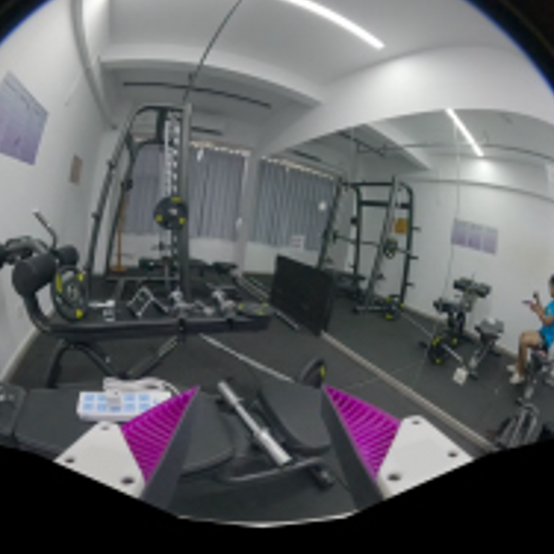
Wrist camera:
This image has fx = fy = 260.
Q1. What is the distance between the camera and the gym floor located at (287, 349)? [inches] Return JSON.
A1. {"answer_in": 93.3}

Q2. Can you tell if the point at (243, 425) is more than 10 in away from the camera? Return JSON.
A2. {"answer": true}

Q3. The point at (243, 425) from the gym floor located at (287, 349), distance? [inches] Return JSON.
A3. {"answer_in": 66.2}

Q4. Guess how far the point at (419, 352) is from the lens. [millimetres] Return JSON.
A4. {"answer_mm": 2659}

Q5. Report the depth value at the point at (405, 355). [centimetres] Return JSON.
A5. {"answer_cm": 254.8}

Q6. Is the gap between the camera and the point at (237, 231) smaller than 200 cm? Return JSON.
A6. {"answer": false}

